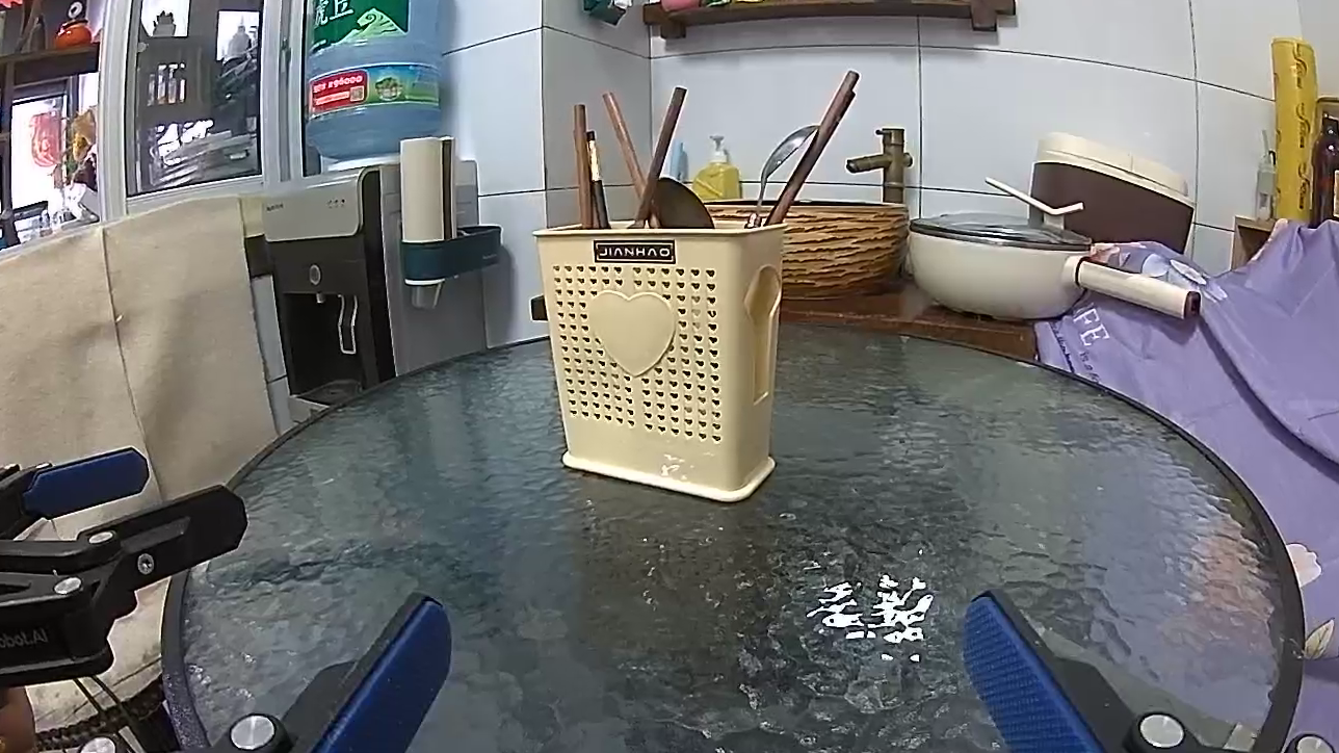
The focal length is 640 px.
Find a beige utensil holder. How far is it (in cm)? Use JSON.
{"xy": [660, 319], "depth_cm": 35.1}
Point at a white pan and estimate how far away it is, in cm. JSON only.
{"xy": [1024, 273], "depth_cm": 75.8}
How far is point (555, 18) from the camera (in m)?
0.97
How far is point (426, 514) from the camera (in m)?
0.36
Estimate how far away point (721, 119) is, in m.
1.28
